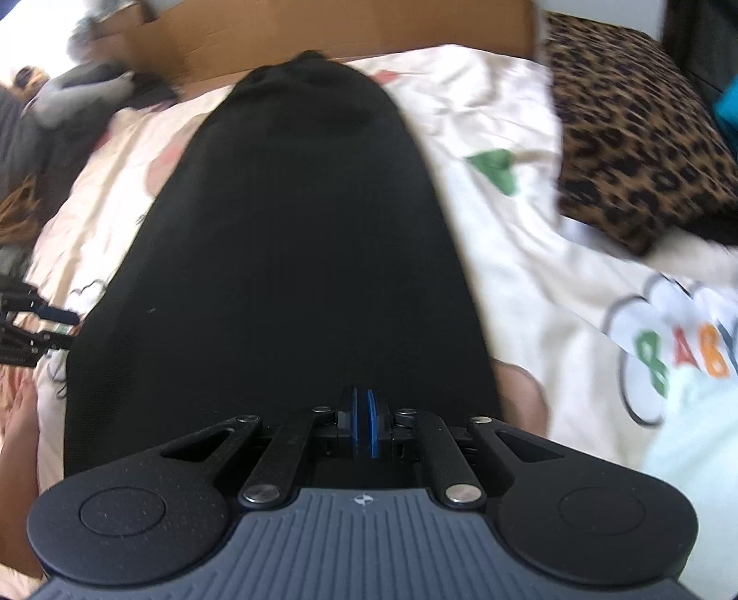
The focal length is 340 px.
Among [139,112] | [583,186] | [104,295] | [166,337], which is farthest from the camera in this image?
[139,112]

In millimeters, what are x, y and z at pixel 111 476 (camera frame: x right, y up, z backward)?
(-52, -33, -50)

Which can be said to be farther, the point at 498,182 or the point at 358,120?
the point at 358,120

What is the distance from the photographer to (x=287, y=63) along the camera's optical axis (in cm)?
32.7

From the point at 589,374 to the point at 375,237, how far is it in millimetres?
169

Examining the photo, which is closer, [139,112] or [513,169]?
[513,169]

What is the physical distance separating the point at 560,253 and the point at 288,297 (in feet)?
0.62

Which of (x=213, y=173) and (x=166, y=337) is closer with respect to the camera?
(x=166, y=337)

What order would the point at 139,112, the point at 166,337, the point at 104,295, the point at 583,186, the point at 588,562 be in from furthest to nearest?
the point at 139,112 > the point at 104,295 > the point at 166,337 > the point at 583,186 > the point at 588,562

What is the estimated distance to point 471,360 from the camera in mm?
187

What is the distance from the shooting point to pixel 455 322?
0.20 meters

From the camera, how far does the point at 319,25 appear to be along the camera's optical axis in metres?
0.43

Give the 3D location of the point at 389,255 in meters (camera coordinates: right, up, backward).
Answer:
(0.016, 0.040, -0.229)

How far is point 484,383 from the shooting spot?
18.1 centimetres

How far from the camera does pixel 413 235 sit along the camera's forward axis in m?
0.23

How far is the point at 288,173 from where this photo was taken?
11.10 inches

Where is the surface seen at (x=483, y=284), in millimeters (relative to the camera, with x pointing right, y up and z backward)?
(76, 20, -214)

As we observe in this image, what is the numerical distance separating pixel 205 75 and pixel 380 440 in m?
0.87

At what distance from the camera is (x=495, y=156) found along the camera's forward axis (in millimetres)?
260

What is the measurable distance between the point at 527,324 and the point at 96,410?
0.34m

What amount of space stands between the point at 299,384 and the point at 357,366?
1.45 inches

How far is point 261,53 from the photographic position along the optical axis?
0.51m

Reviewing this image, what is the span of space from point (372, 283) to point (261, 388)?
98 millimetres
